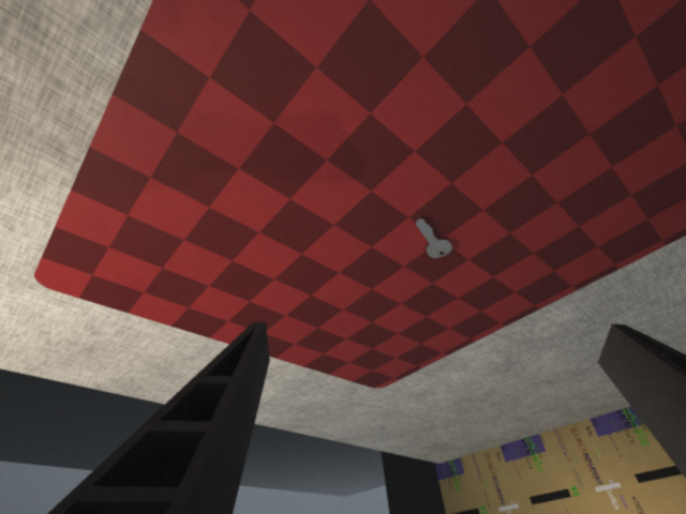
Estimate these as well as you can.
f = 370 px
Tell me the distance from the viewpoint to the key at 434,242. [centimetres]
Answer: 28.7cm
Tell me the distance from the viewpoint to pixel 522,446. [centimetres]
Answer: 72.9cm
If you measured straight from pixel 522,446 to the key at 434,242 with a ruler, what would you get (centimetres)?
Answer: 65.0cm
